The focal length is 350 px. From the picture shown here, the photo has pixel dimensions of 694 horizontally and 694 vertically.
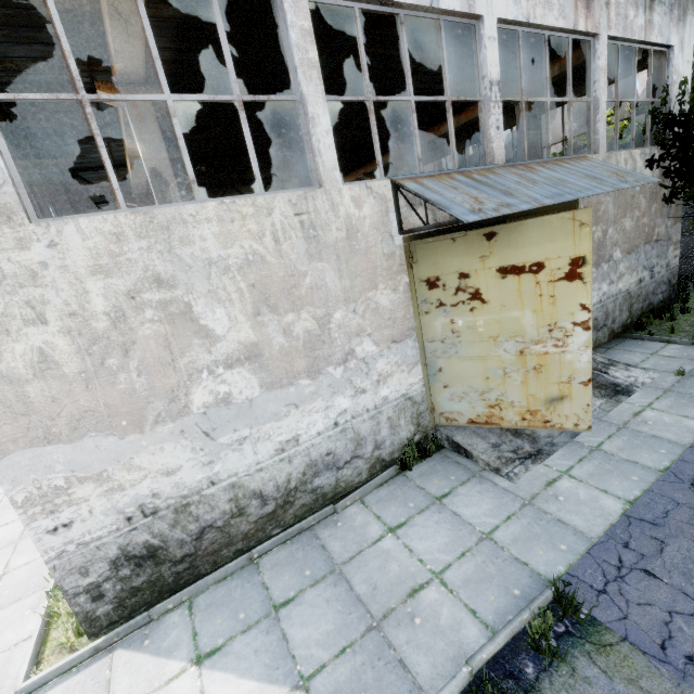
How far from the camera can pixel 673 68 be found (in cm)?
1027

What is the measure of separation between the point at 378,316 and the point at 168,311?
3.45 m

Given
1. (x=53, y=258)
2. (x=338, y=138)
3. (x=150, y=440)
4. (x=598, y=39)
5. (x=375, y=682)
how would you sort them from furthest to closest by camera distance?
(x=338, y=138) > (x=598, y=39) > (x=150, y=440) > (x=53, y=258) > (x=375, y=682)

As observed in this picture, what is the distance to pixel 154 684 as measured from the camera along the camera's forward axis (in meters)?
4.12

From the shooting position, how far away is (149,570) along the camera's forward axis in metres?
5.07

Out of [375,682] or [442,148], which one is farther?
[442,148]

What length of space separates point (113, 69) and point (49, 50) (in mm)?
2986

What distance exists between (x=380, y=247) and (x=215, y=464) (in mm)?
4508

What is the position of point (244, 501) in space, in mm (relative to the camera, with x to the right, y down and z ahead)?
(-1666, 2512, 5641)

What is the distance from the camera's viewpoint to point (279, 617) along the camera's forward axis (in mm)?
4594

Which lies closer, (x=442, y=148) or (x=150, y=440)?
(x=150, y=440)

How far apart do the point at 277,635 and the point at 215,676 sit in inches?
30.1

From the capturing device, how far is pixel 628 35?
890 cm

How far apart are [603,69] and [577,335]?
7.65m

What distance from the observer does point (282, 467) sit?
5887mm

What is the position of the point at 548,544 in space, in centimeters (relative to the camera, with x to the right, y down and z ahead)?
(279, 274, 481)

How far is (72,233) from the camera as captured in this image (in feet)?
13.4

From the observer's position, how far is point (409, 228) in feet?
21.1

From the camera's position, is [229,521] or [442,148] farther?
[442,148]

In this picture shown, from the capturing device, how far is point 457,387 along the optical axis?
7016mm

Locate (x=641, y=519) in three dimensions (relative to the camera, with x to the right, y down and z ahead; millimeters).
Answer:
(4146, 2436, 4887)

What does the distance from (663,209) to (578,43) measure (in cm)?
706

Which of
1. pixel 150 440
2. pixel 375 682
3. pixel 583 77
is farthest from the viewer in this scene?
pixel 583 77
